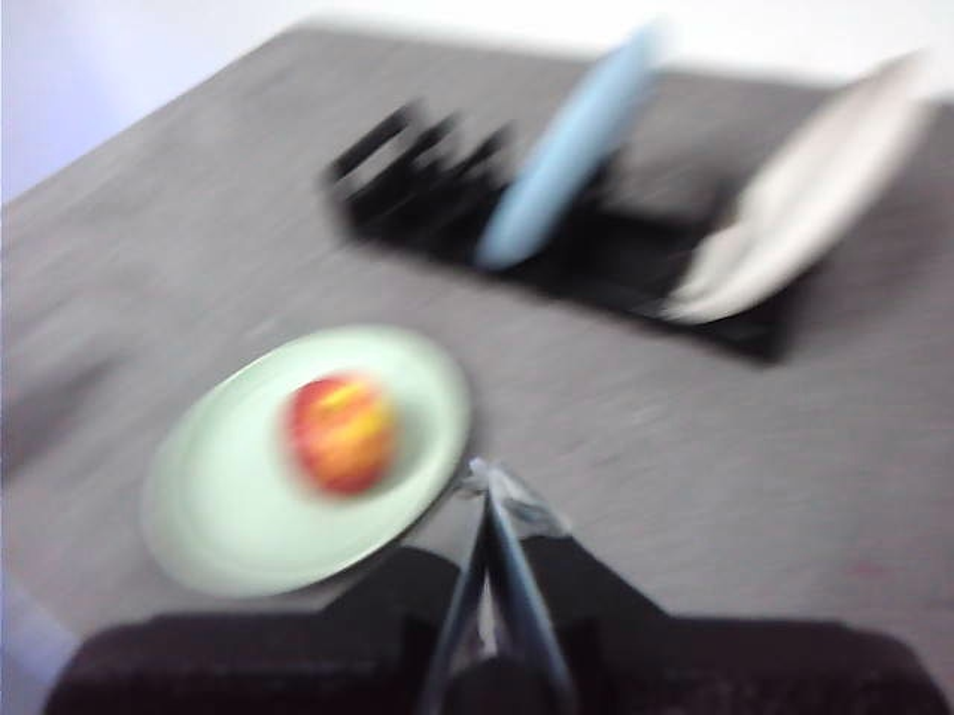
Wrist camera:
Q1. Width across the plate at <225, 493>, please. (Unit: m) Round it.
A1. About 0.24 m.

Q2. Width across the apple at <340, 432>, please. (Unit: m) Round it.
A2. About 0.07 m.

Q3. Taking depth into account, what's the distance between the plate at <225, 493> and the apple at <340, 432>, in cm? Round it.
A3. About 12 cm.

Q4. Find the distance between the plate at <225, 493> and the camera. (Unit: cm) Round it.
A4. About 46 cm.

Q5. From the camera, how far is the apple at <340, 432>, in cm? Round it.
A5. About 40 cm.

